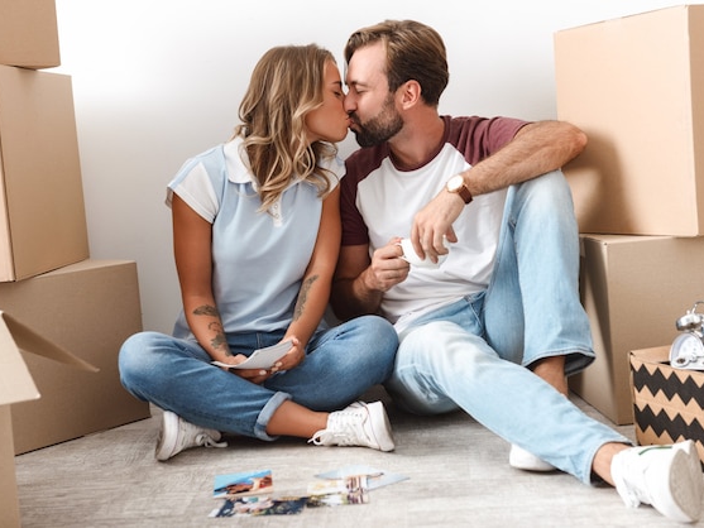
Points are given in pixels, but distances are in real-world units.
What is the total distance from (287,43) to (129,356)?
0.86 meters

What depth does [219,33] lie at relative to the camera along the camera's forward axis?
2238 mm

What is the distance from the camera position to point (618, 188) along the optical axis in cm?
189

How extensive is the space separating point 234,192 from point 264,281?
0.60ft

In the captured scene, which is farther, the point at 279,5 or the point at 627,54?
the point at 279,5

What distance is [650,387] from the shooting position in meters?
1.57

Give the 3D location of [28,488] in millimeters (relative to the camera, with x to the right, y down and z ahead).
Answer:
(-536, 372, 1637)

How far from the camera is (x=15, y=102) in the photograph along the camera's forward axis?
1.79 metres

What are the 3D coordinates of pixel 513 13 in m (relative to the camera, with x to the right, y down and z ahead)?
(0.37, -0.57, 2.23)

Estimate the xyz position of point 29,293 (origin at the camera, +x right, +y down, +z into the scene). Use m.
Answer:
(-0.60, 0.06, 1.85)

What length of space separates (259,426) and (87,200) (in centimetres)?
82

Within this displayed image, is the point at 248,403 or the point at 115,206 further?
the point at 115,206

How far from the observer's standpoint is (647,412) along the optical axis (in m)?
1.58

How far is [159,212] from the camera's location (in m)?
2.30

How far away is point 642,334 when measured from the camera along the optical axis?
70.6 inches

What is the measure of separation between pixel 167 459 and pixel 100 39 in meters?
1.02

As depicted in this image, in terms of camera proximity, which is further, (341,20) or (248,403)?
(341,20)

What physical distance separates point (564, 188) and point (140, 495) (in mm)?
907

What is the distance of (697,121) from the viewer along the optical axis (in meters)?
1.72

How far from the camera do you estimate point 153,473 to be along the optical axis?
1.68m

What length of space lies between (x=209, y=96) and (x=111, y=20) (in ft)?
0.90
